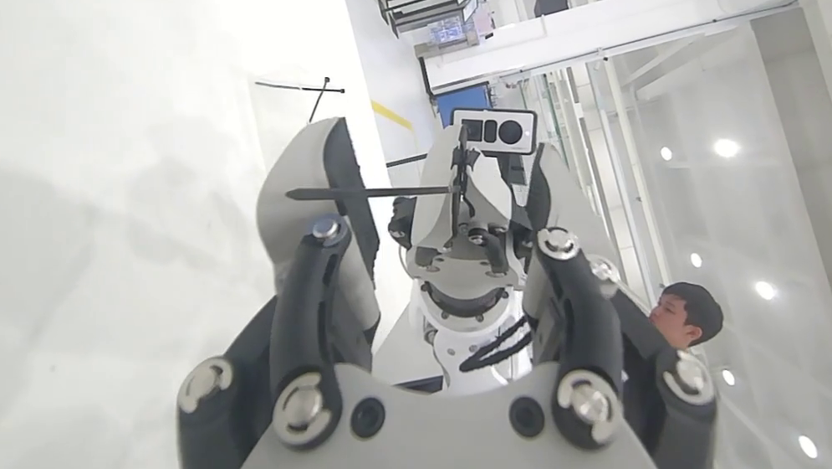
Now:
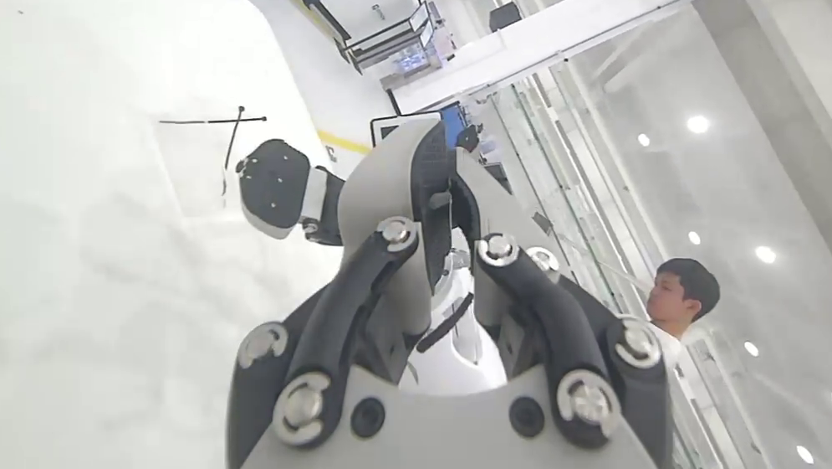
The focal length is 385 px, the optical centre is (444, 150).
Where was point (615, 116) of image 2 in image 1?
[643, 124]
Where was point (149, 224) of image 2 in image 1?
[240, 188]
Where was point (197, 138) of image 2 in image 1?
[279, 102]
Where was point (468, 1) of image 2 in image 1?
out of view
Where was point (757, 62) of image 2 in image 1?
[804, 96]
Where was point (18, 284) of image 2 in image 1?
[137, 246]
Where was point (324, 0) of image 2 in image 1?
out of view
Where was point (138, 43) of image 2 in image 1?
out of view
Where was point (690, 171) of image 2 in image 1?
[708, 192]
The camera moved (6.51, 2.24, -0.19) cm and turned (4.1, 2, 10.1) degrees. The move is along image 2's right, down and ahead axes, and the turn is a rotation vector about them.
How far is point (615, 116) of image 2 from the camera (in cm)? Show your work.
In image 1: (643, 124)
Lens distortion: small
With the camera's turn undone = (643, 124) rotated by (-4.1, -2, -10.1) degrees = (620, 119)
Shift in x = 620 - 615 = 5 px, too small to triangulate
Depth ≈ 466.2 cm
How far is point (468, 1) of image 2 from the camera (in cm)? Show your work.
In image 1: out of view, so can't triangulate
Depth ≈ 478.7 cm
